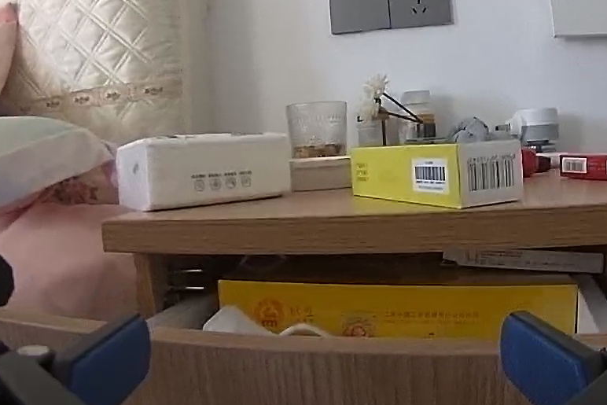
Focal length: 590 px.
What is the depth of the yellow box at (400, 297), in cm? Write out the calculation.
Physical size ≈ 26.9 cm
Edge pixels: (219, 293), (577, 301)
Size in the image = √((577 - 219)² + (301 - 293)²) = 358 px
Distance = focal length × physical size / size in the image = 590 × 26.9 / 358 = 44.3 cm
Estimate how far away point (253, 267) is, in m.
0.464
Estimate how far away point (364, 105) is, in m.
0.730
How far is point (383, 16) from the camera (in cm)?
80.1
